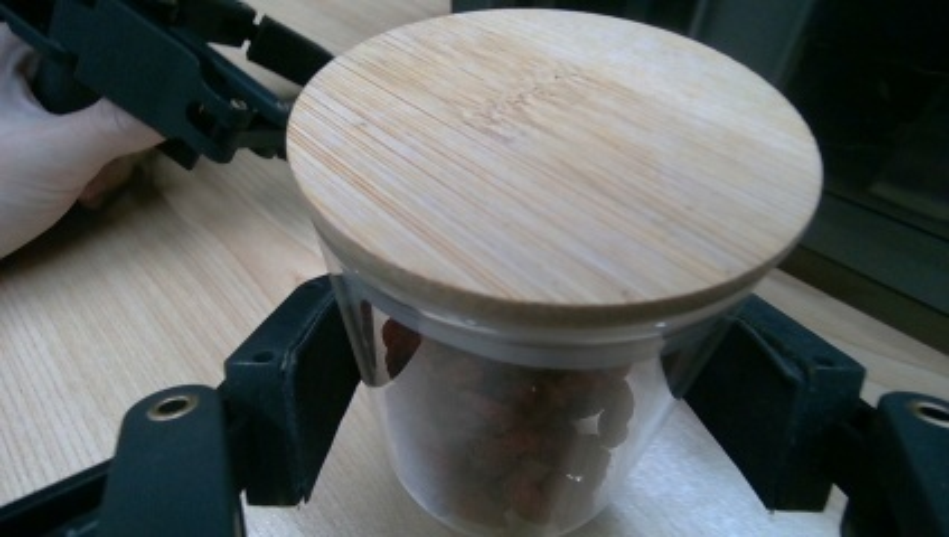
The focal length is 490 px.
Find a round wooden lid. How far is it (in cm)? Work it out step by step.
Position in the image: (558, 171)
Opposite edges: (292, 167), (820, 167)
Apparent size = 820 - 292 = 528 px
True size: about 6.4 cm
Distance = focal length * true size / apparent size = 490 * 6.4 / 528 = 5.9 cm
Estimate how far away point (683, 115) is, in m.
0.07
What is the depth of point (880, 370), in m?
0.14
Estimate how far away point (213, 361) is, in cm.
15.9
